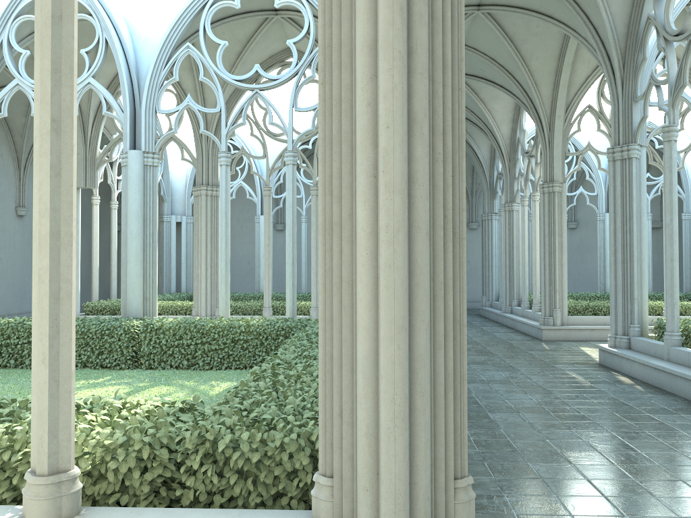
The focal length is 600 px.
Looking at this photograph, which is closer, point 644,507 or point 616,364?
point 644,507

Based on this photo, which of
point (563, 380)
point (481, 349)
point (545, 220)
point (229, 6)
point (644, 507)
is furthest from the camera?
point (545, 220)

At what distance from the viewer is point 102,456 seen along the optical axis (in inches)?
129

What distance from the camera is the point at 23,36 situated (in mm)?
12463

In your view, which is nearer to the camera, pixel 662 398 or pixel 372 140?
pixel 372 140

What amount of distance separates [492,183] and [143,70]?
15.2 meters

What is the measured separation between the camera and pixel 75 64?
2975 millimetres

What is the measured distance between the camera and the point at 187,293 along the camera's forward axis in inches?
953

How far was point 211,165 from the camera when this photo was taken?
16.1 meters

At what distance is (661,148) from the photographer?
24.8 m

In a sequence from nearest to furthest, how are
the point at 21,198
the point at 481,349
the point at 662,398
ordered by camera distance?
the point at 662,398 < the point at 481,349 < the point at 21,198

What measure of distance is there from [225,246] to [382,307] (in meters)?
9.17

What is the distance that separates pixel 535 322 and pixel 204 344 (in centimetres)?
973

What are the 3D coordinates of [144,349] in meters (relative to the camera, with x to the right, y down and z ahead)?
(-3.51, 1.58, 10.41)

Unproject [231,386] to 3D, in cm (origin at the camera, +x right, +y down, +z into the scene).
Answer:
(-169, 188, 882)

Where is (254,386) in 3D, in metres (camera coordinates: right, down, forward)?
(-0.70, 0.99, 4.61)

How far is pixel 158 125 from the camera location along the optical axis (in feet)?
75.6

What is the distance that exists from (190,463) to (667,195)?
29.0ft

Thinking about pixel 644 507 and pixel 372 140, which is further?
pixel 644 507

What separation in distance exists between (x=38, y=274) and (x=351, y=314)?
151 cm

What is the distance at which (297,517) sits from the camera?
9.44 ft

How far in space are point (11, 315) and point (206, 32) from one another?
13.6 meters

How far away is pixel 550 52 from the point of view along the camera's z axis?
48.1ft
